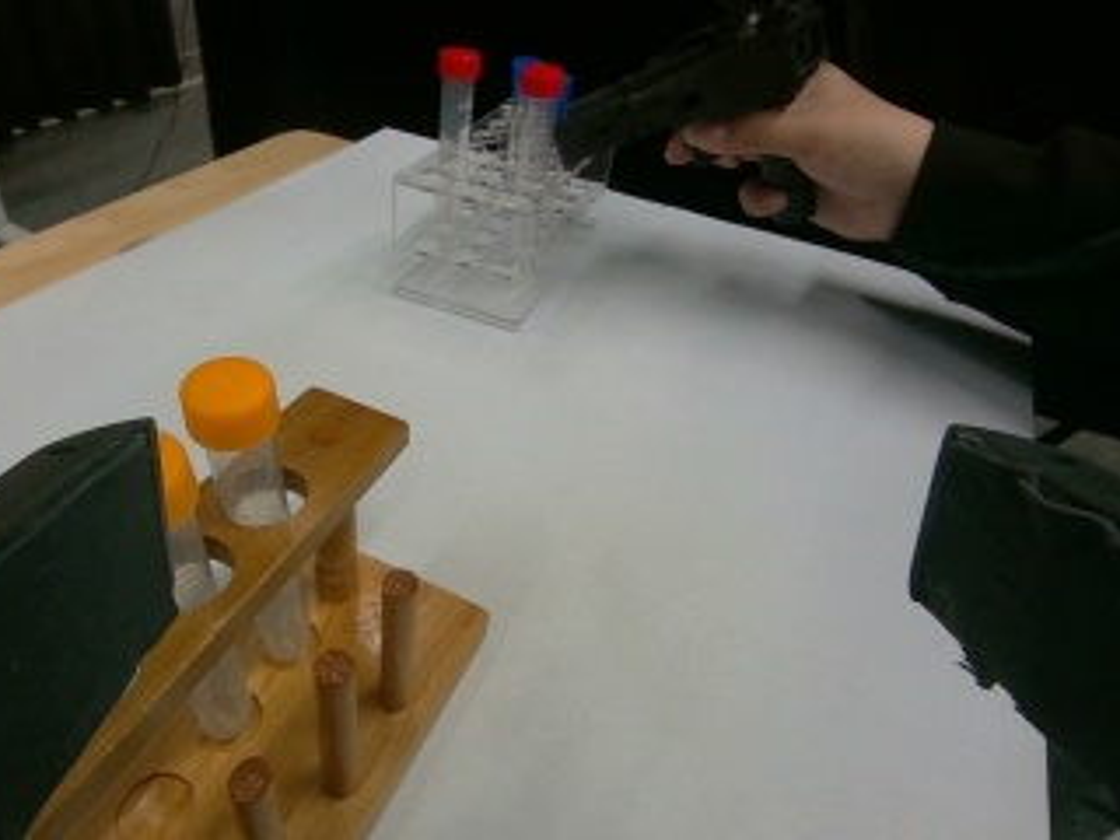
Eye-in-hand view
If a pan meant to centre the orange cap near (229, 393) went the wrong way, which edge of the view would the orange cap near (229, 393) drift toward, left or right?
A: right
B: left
B

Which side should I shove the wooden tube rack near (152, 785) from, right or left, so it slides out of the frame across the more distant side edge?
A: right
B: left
B

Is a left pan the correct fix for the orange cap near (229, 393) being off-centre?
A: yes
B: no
A

